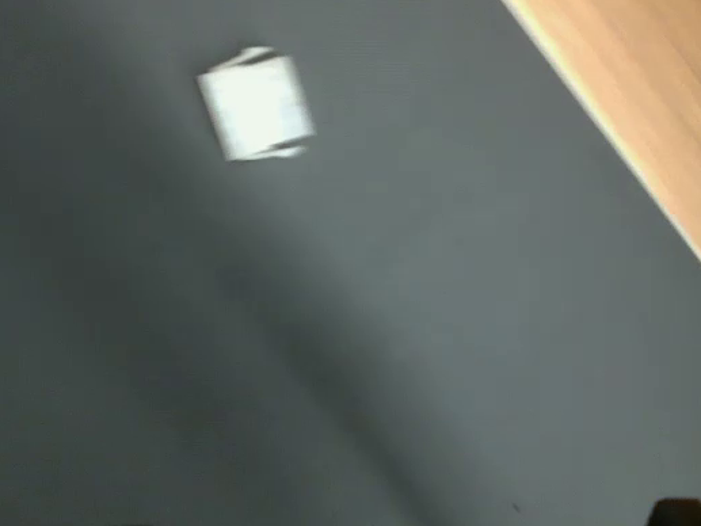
i need the depth for point <118, 159>
In m, please.
Answer: 0.261
How far is point <389, 231> away from point <476, 42> (m)?
Answer: 0.067
Say the depth of point <380, 202>. In m, please.
Answer: 0.270
Depth reading at point <389, 231> (m)?
Answer: 0.272
Range to point <476, 42> (m)?
Answer: 0.265
